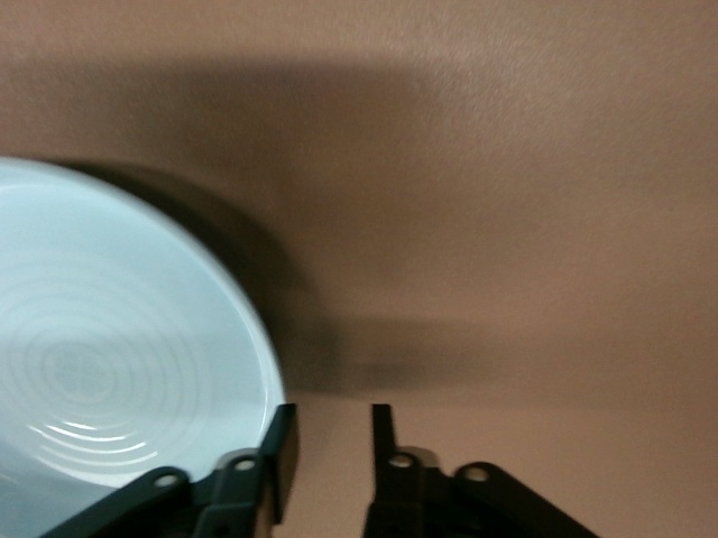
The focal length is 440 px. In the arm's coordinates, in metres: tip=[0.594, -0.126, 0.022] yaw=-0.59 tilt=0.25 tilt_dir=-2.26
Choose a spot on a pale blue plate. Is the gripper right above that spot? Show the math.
Pale blue plate: pixel (102, 349)
Where the gripper would land: (337, 385)
Gap right in the image ≈ -0.085 m
Gap up in the image ≈ 0.031 m
Image right, in the arm's axes = (cos(yaw), sin(yaw)) = (cos(-0.59), sin(-0.59)) = (0.831, -0.556)
Image up, in the arm's axes = (-sin(yaw), cos(yaw)) = (0.556, 0.831)
Move = gap right · image right + gap up · image up = -0.085 · (0.831, -0.556) + 0.031 · (0.556, 0.831) = (-0.053, 0.073) m
Target = tip + move = (0.594, -0.126) + (-0.053, 0.073) = (0.541, -0.053) m
Length of the move = √((-0.053)² + 0.073²) = 0.090 m
Lined up (within 0.02 m)? 0.090 ≥ 0.02, so no
